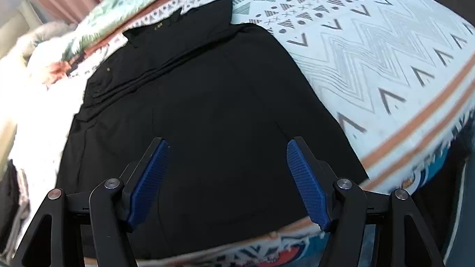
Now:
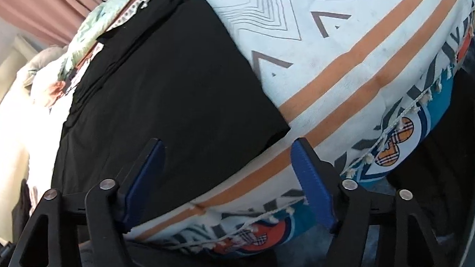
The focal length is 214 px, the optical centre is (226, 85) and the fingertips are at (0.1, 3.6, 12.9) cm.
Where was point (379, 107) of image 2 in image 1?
[409, 167]
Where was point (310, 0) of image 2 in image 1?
[377, 76]
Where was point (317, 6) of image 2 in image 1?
[382, 84]
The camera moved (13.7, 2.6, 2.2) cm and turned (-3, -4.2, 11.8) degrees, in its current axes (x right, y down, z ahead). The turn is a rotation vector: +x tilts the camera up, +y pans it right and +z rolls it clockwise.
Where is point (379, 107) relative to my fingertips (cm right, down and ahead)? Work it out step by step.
Same point in image 1: (409, 167)
Lens distortion: too large to triangulate
Depth by eye ≈ 14.4 cm
Right of the camera ≈ 12.7 cm
Down from the camera ≈ 1.9 cm
Offset = (right, down, depth) − fingertips = (12.7, 1.9, 14.4) − (0.1, 3.6, 12.9) = (12.6, -1.7, 1.5) cm
Between the fingers? no
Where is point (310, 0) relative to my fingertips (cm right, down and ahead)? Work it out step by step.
Same point in image 1: (377, 76)
Lens distortion: too large to triangulate
Depth by eye ≈ 21.9 cm
Right of the camera ≈ 9.6 cm
Down from the camera ≈ -9.8 cm
Offset = (right, down, depth) − fingertips = (9.6, -9.8, 21.9) − (0.1, 3.6, 12.9) = (9.5, -13.4, 9.0) cm
Between the fingers? no
